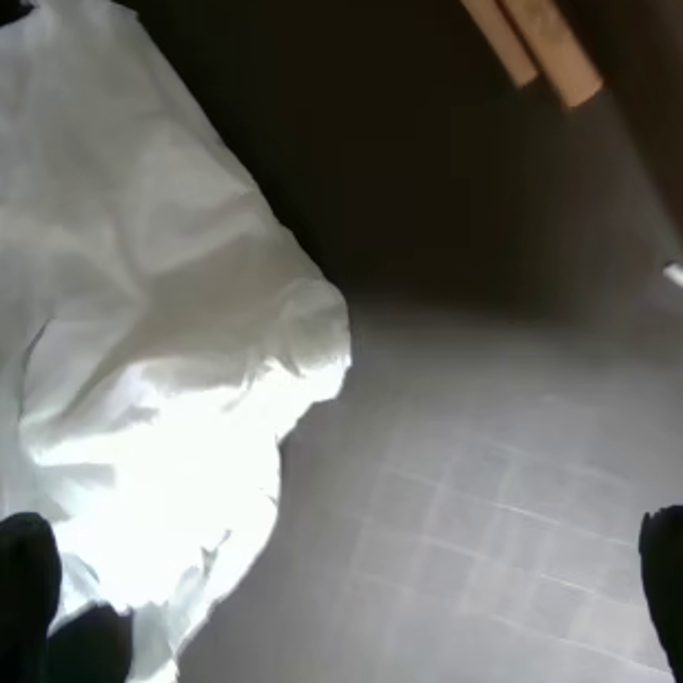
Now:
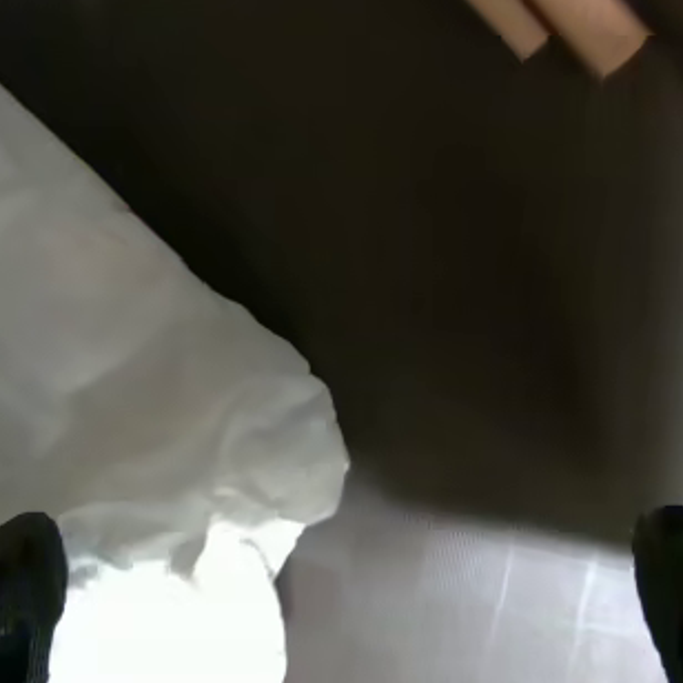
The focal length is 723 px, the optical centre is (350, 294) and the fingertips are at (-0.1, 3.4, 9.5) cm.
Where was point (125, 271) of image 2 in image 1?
[221, 188]
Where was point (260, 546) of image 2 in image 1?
[279, 411]
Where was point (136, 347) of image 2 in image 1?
[220, 241]
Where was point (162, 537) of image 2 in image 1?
[219, 386]
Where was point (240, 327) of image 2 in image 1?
[290, 245]
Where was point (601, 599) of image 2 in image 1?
[515, 487]
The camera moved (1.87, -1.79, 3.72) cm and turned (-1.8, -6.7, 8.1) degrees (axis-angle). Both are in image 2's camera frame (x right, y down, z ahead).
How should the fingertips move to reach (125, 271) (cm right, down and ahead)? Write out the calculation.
In image 1: (221, 188)
Lens distortion: small
Without the rotation = (221, 188) rotated by (1.8, 6.7, -8.1) degrees = (291, 180)
Shift in x = 291 − 125 = 166 px
Pixels from centre = 291 − 350 = -59 px
Depth = (focal length × move right − pixels from centre × move ahead) / shift = (723 × 1.87 − (-59) × 3.72) / 166 = (1352.01 − (-219.48)) / 166 = 1571.49 / 166 = 9.5 cm
Right of the camera = (x − centre x) × depth / focal length = (125 − 350) × 9.5 / 723 = -3.0 cm
Down from the camera = (y − centre y) × depth / focal length = (271 − 294) × 9.5 / 723 = -0.3 cm
Offset = (right, down, depth) − fingertips = (-3.0, -0.3, 9.5) − (-0.1, 3.4, 9.5) = (-2.9, -3.7, 0.0) cm
Between the fingers? no
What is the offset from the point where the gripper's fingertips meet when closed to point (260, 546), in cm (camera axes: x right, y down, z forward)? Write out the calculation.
In image 1: (279, 411)
Lens distortion: small
Without the rotation = (279, 411) rotated by (1.8, 6.7, -8.1) degrees = (379, 390)
Shift in y = 390 − 546 = -156 px
Pixels from centre = 390 − 294 = 96 px
Depth = (focal length × move down − pixels from centre × move ahead) / shift = (723 × (-1.79) − 96 × 3.72) / (-156) = (-1294.17 − 357.12) / (-156) = -1651.29 / (-156) = 10.6 cm
Right of the camera = (x − centre x) × depth / focal length = (260 − 350) × 10.6 / 723 = -1.3 cm
Down from the camera = (y − centre y) × depth / focal length = (546 − 294) × 10.6 / 723 = 3.7 cm
Offset = (right, down, depth) − fingertips = (-1.3, 3.7, 10.6) − (-0.1, 3.4, 9.5) = (-1.2, 0.3, 1.1) cm
Between the fingers? maybe
